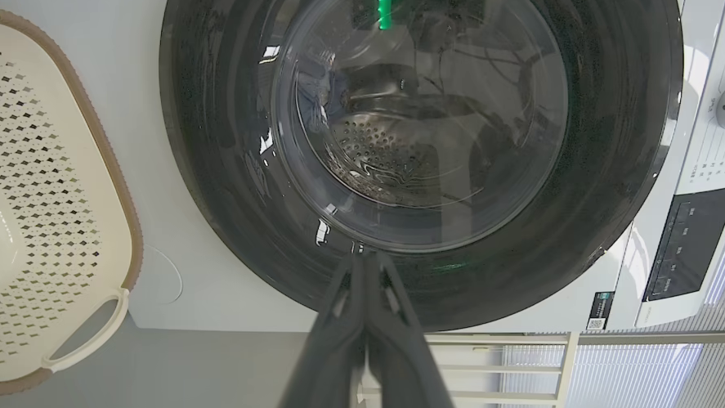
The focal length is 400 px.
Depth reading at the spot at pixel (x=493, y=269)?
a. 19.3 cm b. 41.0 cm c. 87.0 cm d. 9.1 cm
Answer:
b. 41.0 cm
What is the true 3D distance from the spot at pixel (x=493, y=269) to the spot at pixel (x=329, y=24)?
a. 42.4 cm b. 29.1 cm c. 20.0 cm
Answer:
b. 29.1 cm
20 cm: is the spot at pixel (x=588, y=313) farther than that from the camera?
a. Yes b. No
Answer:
a. Yes
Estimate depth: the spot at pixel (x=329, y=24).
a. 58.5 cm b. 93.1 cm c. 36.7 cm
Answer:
c. 36.7 cm
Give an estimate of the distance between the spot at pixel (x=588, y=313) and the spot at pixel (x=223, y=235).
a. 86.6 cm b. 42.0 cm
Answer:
b. 42.0 cm
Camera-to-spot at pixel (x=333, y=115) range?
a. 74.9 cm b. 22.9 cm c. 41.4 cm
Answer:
c. 41.4 cm
